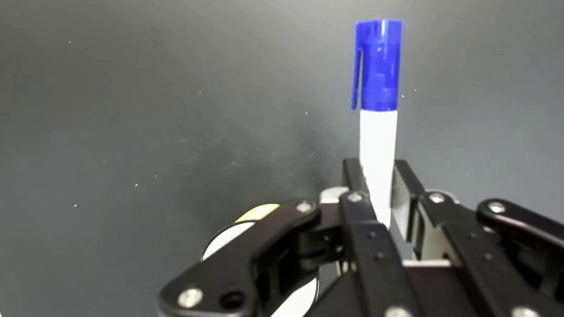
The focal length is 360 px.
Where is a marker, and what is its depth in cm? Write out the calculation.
Pixel: (379, 32)
Edge pixels: (359, 121), (396, 123)
Apparent size = √((396 - 359)² + (123 - 121)²) = 37 px
Actual size ≈ 1.6 cm
Distance = focal length · actual size / apparent size = 360 · 1.6 / 37 = 15.6 cm
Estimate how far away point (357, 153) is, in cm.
35.4
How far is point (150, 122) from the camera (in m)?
0.364
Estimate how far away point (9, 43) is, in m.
0.367
